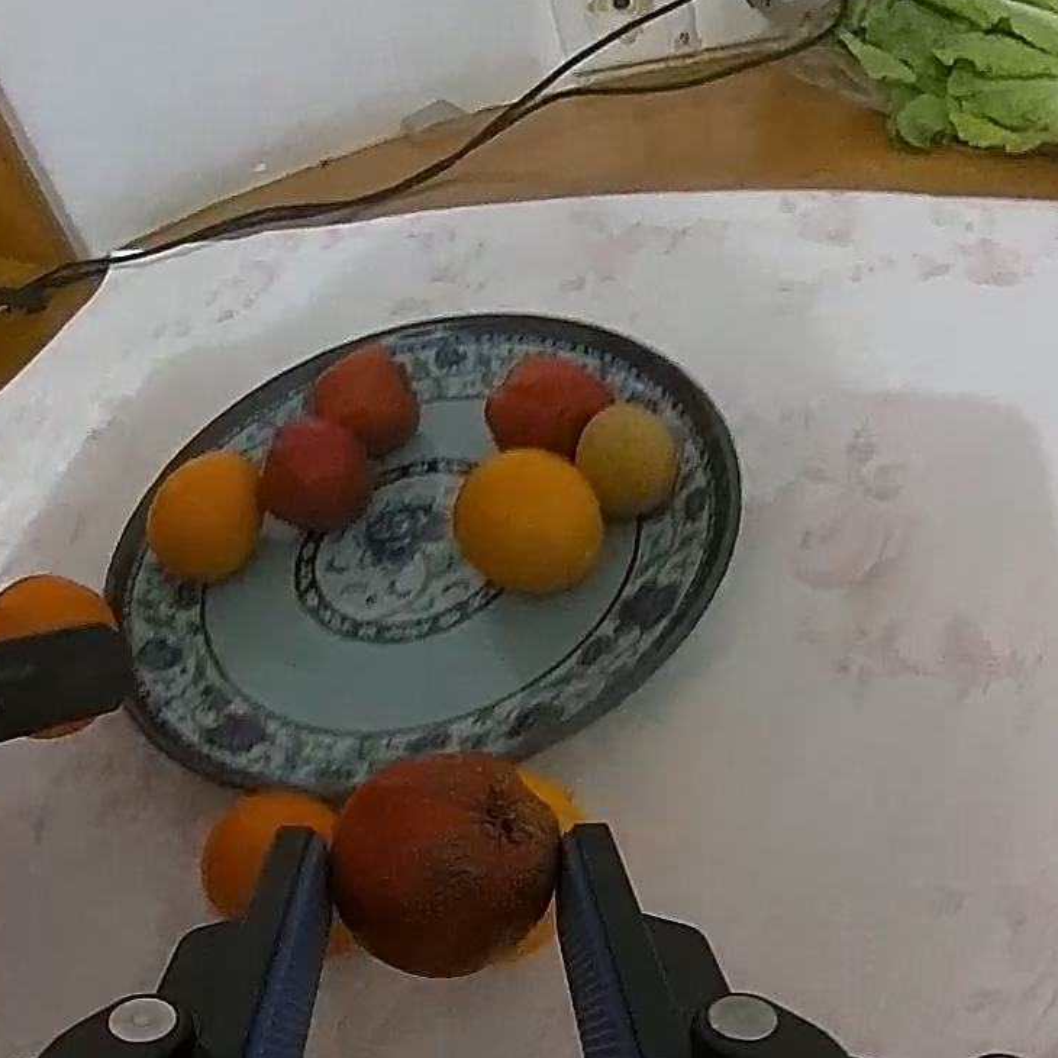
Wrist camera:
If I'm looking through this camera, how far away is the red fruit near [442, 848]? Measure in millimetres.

It's about 110 millimetres away.

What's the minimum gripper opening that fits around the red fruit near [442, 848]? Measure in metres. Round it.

Approximately 0.03 metres.

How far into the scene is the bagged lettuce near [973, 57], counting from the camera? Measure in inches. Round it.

Roughly 12 inches.

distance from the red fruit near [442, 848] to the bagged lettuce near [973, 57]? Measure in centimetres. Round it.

approx 45 centimetres

